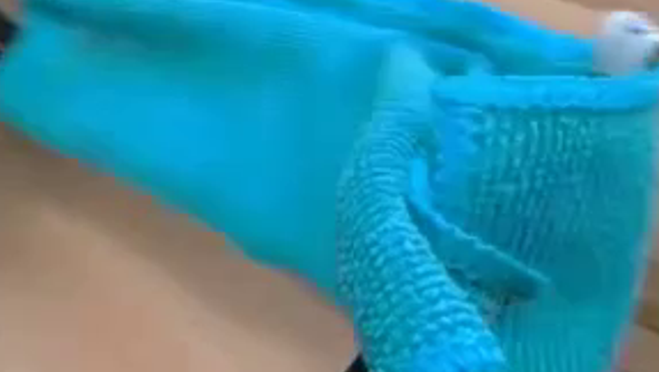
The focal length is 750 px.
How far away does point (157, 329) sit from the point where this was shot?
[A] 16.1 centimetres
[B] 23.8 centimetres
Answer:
B
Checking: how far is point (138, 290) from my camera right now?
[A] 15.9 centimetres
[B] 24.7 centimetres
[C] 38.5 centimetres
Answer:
B
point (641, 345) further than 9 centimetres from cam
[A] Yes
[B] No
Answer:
A
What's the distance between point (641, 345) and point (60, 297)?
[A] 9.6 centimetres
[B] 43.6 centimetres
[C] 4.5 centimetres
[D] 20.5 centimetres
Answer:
D
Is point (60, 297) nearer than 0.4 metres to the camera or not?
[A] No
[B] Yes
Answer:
B
